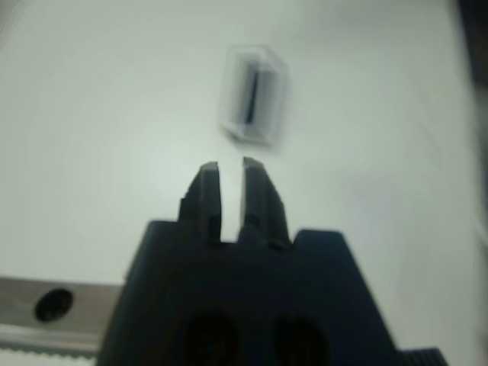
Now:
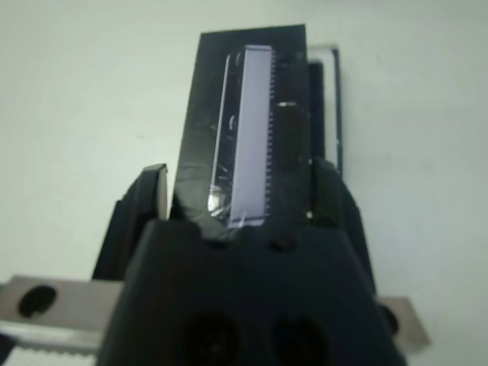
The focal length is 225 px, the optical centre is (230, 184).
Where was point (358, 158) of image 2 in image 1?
[301, 145]
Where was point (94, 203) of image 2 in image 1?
[141, 148]
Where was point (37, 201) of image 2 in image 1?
[104, 142]
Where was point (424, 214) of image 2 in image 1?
[328, 178]
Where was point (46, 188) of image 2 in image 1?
[111, 136]
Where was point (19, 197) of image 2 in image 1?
[92, 139]
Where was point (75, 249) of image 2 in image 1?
[125, 172]
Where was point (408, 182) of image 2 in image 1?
[324, 161]
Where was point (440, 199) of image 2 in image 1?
[340, 172]
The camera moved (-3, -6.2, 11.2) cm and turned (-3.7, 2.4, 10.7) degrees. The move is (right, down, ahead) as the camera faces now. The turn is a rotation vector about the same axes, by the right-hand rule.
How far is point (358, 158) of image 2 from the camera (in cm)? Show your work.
In image 1: (301, 145)
Lens distortion: small
Without the rotation = (301, 145) rotated by (3.7, -2.4, -10.7) degrees = (282, 119)
Shift in x = 282 - 358 = -76 px
Pixels from centre = 282 - 230 = 52 px
Depth = (focal length * move right - pixels from centre * move ahead) / shift = (225 * (-3) - 52 * 11.2) / (-76) = (-675 - 582.4) / (-76) = -1257.4 / (-76) = 16.5 cm
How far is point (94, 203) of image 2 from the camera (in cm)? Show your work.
In image 1: (141, 148)
Lens distortion: small
Without the rotation = (141, 148) rotated by (3.7, -2.4, -10.7) degrees = (122, 151)
Shift in y = 151 - 203 = -52 px
Pixels from centre = 151 - 184 = -33 px
Depth = (focal length * move down - pixels from centre * move ahead) / shift = (225 * (-6.2) - (-33) * 11.2) / (-52) = (-1395 - (-369.6)) / (-52) = -1025.4 / (-52) = 19.7 cm
